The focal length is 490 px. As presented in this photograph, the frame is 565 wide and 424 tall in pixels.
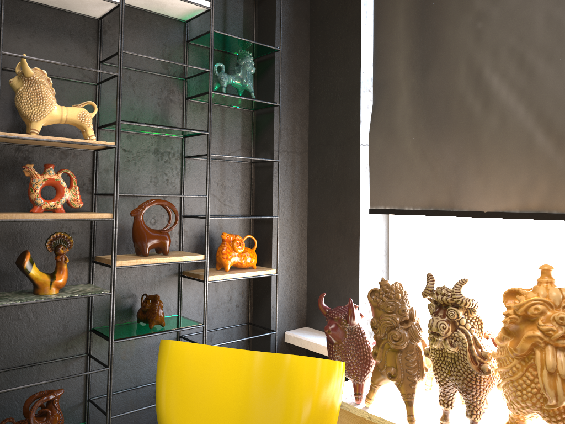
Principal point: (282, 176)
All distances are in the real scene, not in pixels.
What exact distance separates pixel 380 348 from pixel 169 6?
78.7 inches

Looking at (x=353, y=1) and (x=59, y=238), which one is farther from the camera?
(x=353, y=1)

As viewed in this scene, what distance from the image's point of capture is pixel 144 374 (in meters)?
2.60

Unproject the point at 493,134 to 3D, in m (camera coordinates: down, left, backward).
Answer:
(-0.19, -0.97, -2.25)

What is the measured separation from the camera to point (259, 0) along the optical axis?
3184 millimetres

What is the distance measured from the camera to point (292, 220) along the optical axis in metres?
3.09

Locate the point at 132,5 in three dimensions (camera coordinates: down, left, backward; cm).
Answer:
(-91, 80, -261)

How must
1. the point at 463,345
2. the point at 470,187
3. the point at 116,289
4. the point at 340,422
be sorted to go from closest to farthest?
the point at 463,345 < the point at 340,422 < the point at 470,187 < the point at 116,289

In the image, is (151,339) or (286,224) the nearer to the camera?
(151,339)

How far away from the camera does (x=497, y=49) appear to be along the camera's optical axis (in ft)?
7.44

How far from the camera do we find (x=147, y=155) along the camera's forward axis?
2648mm

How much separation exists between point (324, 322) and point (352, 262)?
1.47ft

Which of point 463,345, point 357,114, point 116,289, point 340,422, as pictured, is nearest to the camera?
point 463,345

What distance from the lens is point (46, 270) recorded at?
2295 mm

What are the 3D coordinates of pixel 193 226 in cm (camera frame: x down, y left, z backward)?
(29, 51, -283)

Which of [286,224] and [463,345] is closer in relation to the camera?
[463,345]

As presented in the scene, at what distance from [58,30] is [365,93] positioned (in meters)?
1.69

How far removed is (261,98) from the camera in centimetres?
312

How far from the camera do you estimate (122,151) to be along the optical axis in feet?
8.39

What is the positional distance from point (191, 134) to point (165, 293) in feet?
2.91

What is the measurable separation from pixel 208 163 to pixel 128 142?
439mm

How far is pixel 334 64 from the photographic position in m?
3.06

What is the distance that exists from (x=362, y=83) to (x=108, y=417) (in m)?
2.19
